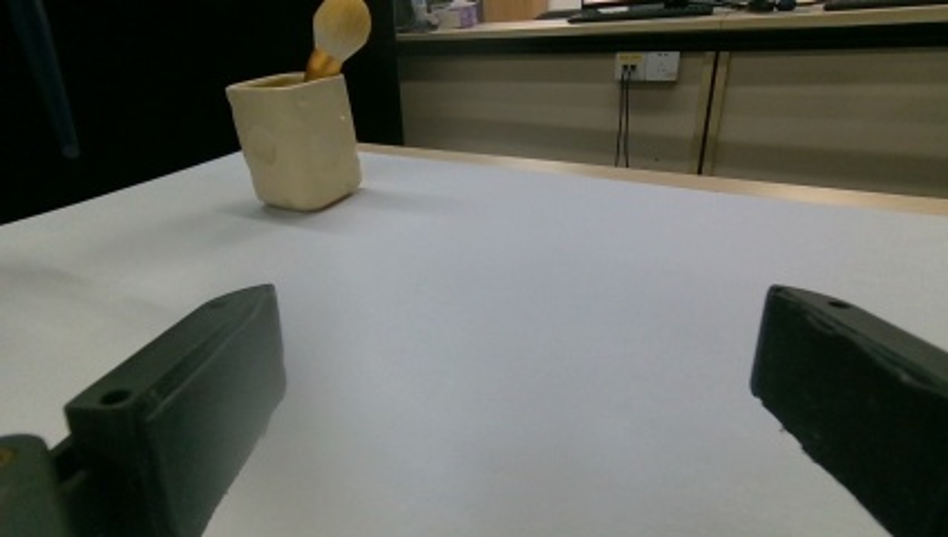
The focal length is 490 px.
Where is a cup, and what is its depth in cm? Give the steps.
Position in the image: (291, 112)
Endpoints: (243, 153), (354, 130)
Span in the image = √((354 - 243)² + (153 - 130)²) = 113 px
True span ≈ 9.7 cm
Distance = focal length · true span / span in the image = 490 · 9.7 / 113 = 42.1 cm
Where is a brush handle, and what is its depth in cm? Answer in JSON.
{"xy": [325, 66], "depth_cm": 41.7}
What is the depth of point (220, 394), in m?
0.070
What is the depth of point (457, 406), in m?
0.212
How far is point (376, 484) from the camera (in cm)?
18.0
